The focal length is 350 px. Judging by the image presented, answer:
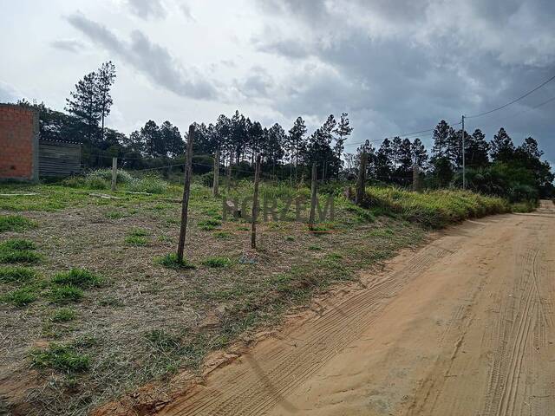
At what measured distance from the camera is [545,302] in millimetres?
4527

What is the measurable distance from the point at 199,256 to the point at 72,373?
323 centimetres

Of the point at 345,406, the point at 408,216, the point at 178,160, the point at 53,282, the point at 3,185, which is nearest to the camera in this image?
the point at 345,406

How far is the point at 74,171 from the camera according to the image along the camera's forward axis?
21.0 metres

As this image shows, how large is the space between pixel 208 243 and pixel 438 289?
158 inches

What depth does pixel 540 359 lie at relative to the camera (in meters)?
3.11

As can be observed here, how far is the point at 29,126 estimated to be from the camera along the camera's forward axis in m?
16.3

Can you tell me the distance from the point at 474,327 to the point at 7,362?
169 inches

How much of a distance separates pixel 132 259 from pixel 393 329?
377 centimetres

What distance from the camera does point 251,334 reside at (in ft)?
11.7

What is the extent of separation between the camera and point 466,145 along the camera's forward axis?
45844mm

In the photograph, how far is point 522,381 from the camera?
2771 millimetres

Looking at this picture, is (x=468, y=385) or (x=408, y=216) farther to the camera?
(x=408, y=216)

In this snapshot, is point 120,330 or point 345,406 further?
point 120,330

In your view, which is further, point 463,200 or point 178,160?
point 178,160

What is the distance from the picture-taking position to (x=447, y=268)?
636 cm

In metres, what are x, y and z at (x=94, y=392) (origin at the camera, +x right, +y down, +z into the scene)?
(-1.31, 1.32, 2.50)

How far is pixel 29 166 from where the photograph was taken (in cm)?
1614

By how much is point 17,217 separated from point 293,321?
596 centimetres

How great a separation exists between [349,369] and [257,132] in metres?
49.5

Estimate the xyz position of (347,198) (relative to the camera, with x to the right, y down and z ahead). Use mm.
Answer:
(2642, -377, 13195)

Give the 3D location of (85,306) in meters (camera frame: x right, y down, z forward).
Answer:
(-2.01, 1.03, 3.65)

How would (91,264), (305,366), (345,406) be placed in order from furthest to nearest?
(91,264) → (305,366) → (345,406)
